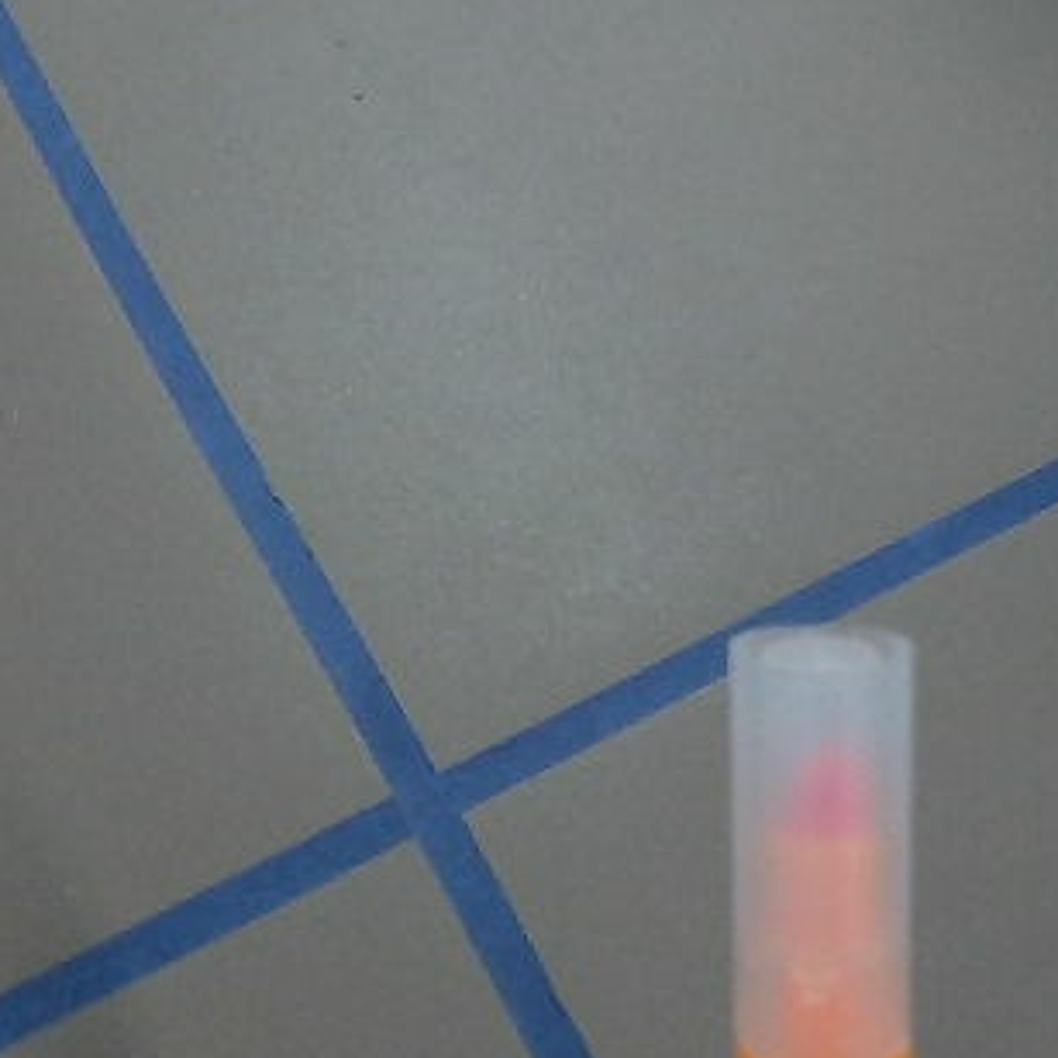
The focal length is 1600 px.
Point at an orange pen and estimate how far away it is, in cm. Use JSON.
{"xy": [821, 697], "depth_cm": 13.7}
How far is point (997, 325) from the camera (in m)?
0.385
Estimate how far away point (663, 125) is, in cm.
40.6
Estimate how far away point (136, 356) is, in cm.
35.5
